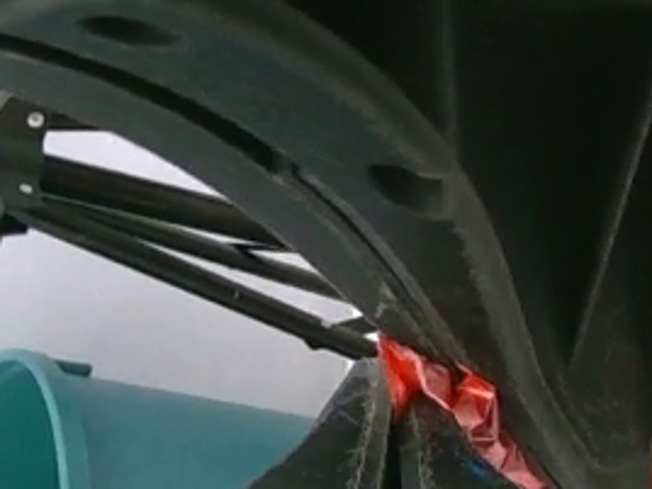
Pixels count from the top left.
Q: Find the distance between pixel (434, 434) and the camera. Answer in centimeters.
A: Approx. 10.9 centimeters
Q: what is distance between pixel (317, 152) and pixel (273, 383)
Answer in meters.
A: Approx. 0.614 meters
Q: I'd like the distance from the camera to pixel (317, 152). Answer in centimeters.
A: Approx. 9.5 centimeters
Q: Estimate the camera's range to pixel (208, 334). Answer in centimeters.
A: Approx. 67.7 centimeters
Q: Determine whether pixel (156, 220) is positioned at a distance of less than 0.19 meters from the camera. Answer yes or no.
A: No
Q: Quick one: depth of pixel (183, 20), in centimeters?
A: Approx. 7.2 centimeters
